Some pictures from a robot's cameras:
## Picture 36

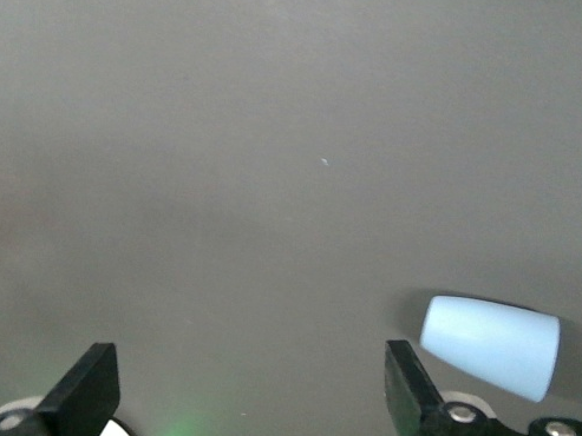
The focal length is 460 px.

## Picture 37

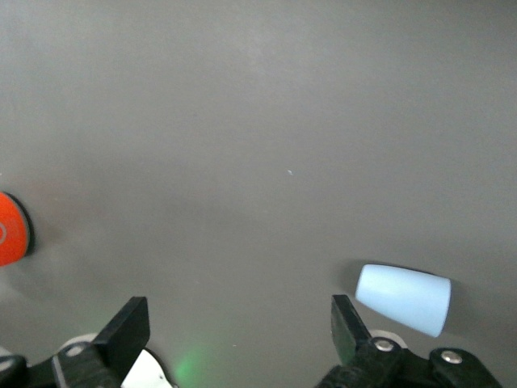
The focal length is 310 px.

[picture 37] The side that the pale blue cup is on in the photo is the right.
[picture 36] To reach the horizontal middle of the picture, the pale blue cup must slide left.
